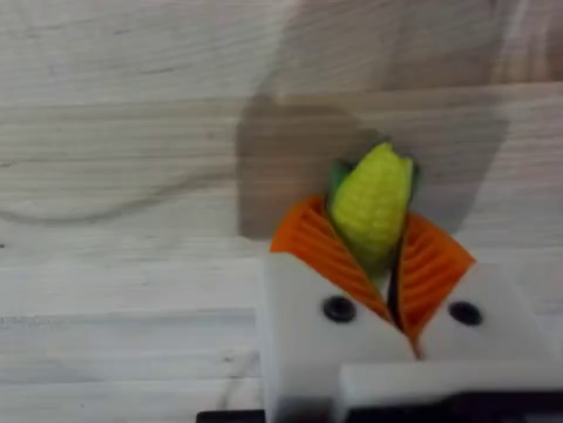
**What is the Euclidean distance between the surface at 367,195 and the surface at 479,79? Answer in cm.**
6

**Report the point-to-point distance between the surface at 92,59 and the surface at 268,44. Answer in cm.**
6

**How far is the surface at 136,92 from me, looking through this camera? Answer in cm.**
16

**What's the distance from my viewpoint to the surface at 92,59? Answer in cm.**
15

